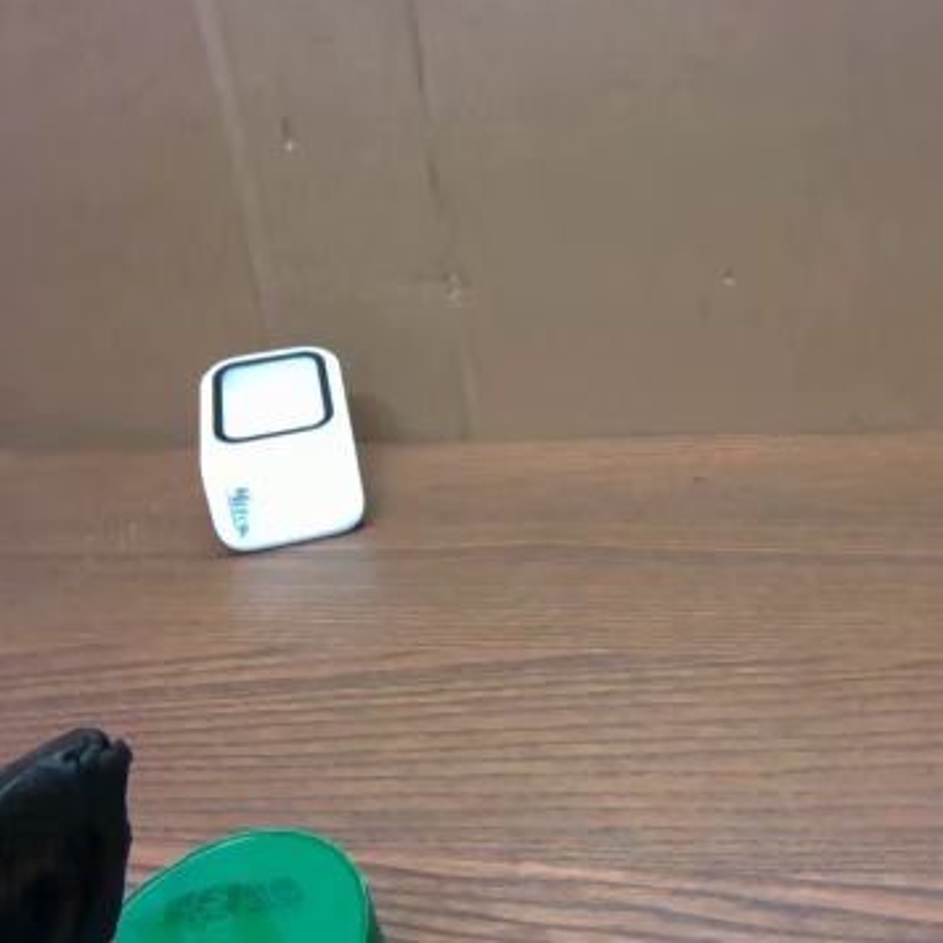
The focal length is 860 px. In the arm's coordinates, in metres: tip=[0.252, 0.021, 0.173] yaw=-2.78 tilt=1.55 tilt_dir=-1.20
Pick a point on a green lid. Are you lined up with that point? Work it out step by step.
Green lid: pixel (266, 888)
Spot straight below the gripper: below the image
Gap right in the image ≈ -0.085 m
Gap up in the image ≈ 0.070 m
Image right, in the arm's axes = (cos(yaw), sin(yaw)) = (cos(-2.78), sin(-2.78)) = (-0.935, -0.354)
Image up, in the arm's axes = (-sin(yaw), cos(yaw)) = (0.354, -0.935)
Move = gap right · image right + gap up · image up = -0.085 · (-0.935, -0.354) + 0.070 · (0.354, -0.935) = (0.104, -0.035) m
Target = tip + move = (0.252, 0.021) + (0.104, -0.035) = (0.356, -0.014) m
Length of the move = √(0.104² + (-0.035)²) = 0.110 m
Lined up (within 0.02 m)? 0.110 ≥ 0.02, so no
